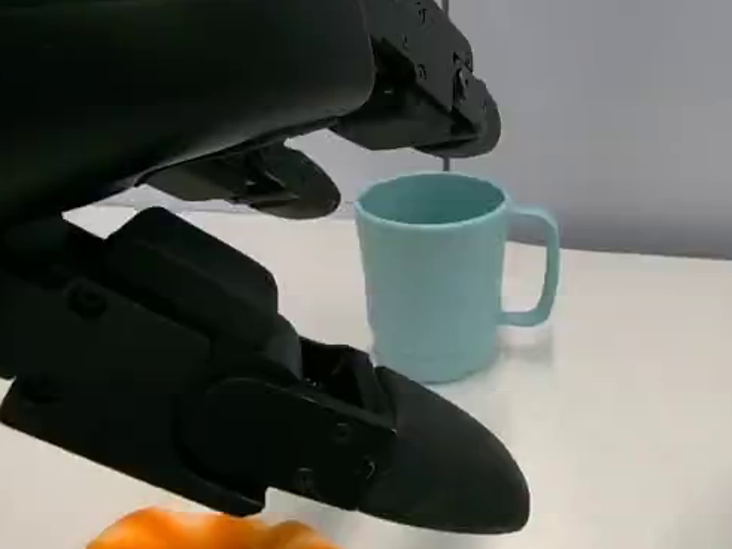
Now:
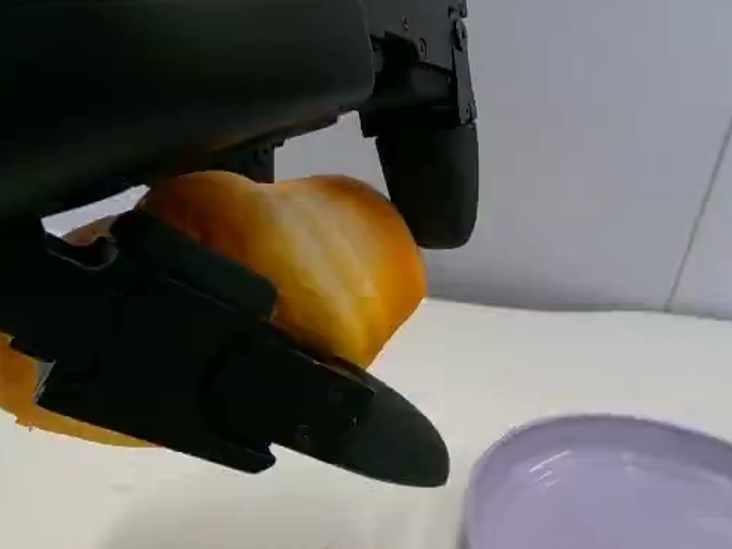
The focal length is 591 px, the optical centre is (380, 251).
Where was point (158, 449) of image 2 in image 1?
hidden
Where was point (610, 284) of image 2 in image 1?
out of view
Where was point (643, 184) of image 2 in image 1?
out of view
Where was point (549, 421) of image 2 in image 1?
out of view
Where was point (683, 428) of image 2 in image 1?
out of view
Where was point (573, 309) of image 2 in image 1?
out of view
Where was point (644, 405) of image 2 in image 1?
out of view
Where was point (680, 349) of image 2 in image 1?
out of view
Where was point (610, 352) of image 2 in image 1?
out of view
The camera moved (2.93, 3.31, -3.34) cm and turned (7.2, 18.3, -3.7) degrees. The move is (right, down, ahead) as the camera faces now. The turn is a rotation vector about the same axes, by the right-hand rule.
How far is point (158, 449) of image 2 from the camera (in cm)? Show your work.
Same point in image 1: hidden, so can't triangulate
Depth by eye ≈ 28.5 cm
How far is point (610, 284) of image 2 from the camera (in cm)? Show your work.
Same point in image 1: out of view, so can't triangulate
Depth by eye ≈ 56.8 cm
